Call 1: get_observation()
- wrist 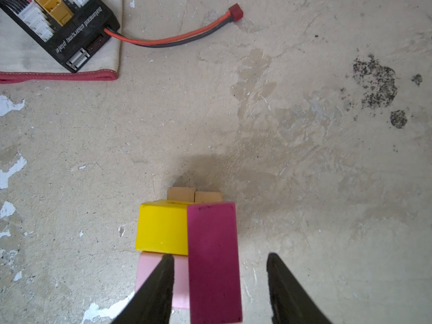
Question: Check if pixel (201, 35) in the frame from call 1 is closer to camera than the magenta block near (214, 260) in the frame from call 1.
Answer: no

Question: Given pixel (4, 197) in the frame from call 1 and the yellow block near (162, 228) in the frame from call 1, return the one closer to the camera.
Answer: the yellow block near (162, 228) in the frame from call 1

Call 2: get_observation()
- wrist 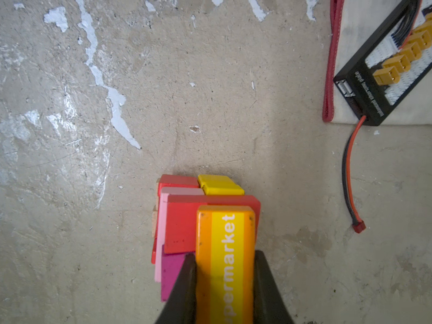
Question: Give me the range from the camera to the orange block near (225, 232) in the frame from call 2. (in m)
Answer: approx. 0.079 m

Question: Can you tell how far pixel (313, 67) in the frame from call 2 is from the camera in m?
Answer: approx. 0.191 m

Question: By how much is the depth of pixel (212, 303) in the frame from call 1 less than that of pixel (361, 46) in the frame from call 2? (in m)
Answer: 0.088 m

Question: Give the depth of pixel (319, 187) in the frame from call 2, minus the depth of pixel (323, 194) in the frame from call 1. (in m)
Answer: 0.037 m

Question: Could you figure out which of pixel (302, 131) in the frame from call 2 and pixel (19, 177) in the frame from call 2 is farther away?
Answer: pixel (302, 131) in the frame from call 2

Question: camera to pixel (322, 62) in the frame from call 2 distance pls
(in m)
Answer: approx. 0.193 m

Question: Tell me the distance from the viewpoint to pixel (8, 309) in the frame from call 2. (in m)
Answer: approx. 0.166 m

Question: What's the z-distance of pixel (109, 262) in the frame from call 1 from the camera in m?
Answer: approx. 0.174 m

